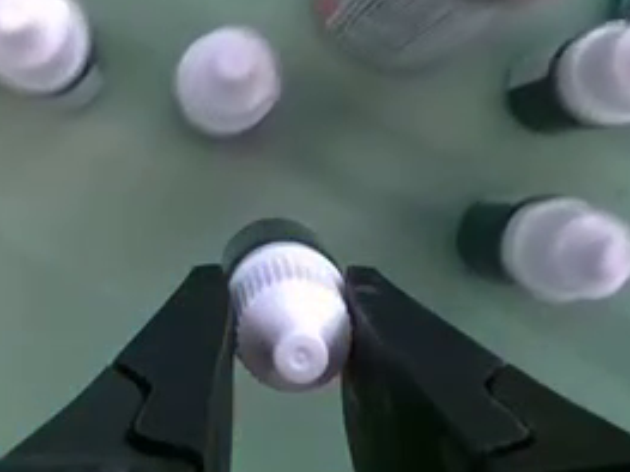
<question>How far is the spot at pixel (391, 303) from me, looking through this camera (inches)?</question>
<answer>3.7 inches</answer>
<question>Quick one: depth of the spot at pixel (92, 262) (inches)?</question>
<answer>6.5 inches</answer>
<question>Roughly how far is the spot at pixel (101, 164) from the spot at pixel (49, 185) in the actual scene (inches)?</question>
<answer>0.5 inches</answer>
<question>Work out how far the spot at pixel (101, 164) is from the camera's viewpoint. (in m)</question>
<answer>0.165 metres</answer>
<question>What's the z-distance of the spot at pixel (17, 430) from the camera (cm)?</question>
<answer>16.4 centimetres</answer>
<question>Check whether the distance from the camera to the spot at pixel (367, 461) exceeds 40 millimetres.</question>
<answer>Yep</answer>
